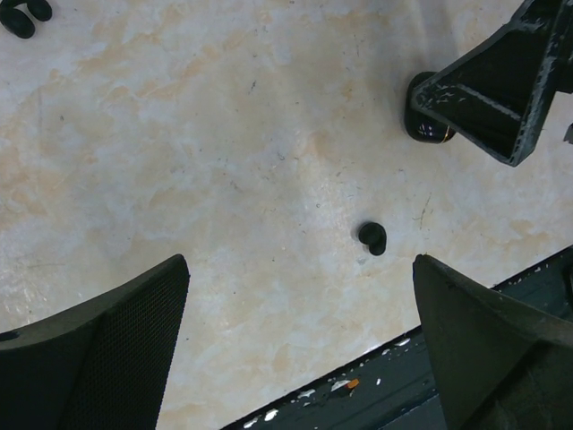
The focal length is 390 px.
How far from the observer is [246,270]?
0.285m

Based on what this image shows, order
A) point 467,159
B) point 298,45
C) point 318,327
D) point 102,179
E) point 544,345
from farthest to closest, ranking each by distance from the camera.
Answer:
point 467,159, point 318,327, point 298,45, point 102,179, point 544,345

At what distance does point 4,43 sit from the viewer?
0.228 meters

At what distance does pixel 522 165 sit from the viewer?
0.345m

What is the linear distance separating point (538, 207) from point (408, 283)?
15.4 centimetres

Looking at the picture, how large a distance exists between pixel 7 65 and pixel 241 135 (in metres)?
0.142

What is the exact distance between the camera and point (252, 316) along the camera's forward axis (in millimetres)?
291

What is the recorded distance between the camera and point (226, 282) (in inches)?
11.10

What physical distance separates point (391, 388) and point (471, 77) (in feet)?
0.853

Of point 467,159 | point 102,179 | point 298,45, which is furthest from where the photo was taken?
point 467,159

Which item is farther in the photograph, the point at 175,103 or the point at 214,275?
the point at 214,275

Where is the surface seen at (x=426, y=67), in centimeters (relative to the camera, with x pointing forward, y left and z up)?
(30.6, -11.3, 11.9)

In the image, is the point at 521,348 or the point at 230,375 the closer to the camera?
the point at 521,348

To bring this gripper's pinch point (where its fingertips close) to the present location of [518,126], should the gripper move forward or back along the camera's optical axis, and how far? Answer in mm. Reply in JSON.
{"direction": "forward", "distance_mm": 36}

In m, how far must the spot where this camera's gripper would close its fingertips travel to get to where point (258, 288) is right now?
0.147

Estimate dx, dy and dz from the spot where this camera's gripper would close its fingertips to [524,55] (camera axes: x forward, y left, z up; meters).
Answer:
(0.023, -0.104, 0.093)

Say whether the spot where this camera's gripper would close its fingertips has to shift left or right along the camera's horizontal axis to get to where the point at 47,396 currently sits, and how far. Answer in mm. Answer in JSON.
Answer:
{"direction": "left", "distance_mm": 46}

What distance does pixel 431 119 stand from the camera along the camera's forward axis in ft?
0.960

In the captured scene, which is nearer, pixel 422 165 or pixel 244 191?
pixel 244 191

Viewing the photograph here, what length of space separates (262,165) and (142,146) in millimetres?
81

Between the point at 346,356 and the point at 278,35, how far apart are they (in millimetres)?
253

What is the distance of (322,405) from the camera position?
31.5 centimetres

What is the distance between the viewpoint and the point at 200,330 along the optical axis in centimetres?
28.1

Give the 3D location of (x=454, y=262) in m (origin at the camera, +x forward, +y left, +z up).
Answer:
(0.337, -0.149, -0.042)

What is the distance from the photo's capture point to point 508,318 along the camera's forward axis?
8.5 cm

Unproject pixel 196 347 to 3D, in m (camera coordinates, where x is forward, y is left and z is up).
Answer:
(0.282, 0.065, -0.095)

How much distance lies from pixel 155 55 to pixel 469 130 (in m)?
0.198
